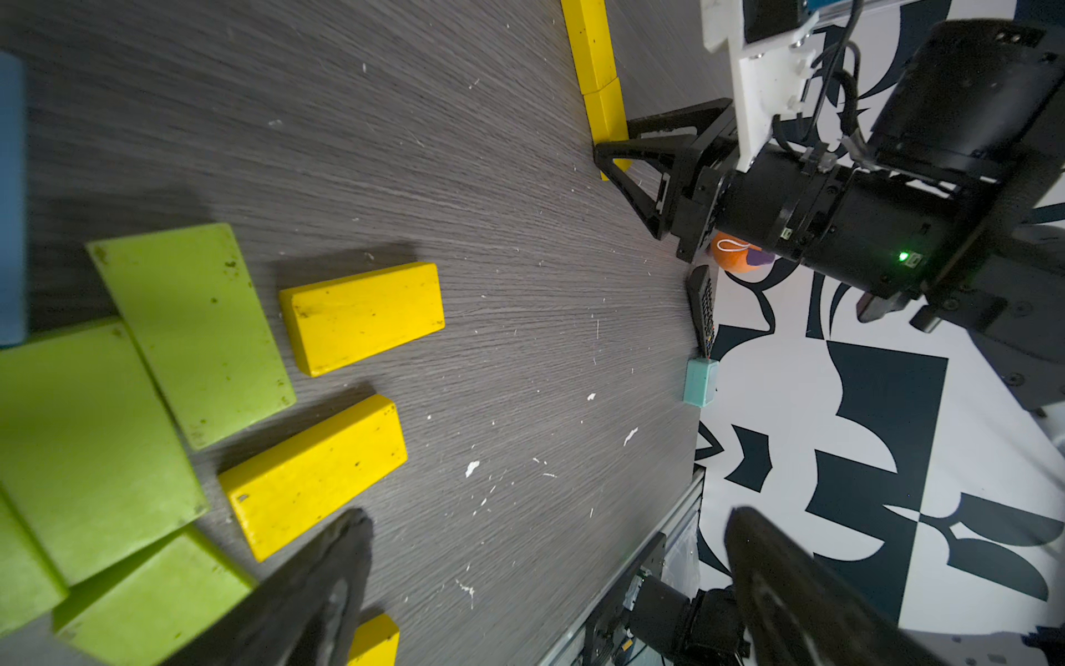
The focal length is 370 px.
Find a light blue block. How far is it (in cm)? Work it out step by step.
Pixel: (700, 382)
Edges: (697, 406), (703, 358)
Span in the image = sqrt((703 - 697)**2 + (406 - 358)**2) = 48 px
Actual span ~ 6.7 cm
Depth = focal length * actual span / span in the image = 370 * 6.7 / 48 = 51.6 cm
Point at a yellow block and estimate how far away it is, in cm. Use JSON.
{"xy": [305, 477], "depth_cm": 13.8}
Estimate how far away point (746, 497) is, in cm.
66.1
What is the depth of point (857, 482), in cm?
56.3
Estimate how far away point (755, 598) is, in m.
0.09
